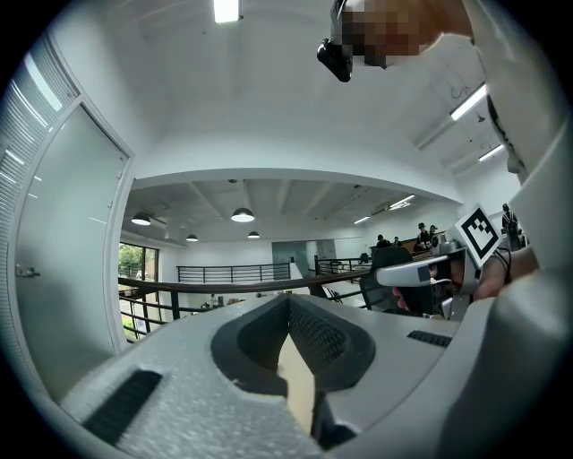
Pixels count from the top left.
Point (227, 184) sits 4.10 m from the camera.
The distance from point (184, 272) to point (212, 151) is 7.44 m.
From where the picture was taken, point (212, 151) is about 1.36 m away.
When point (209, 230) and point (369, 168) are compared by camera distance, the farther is point (209, 230).
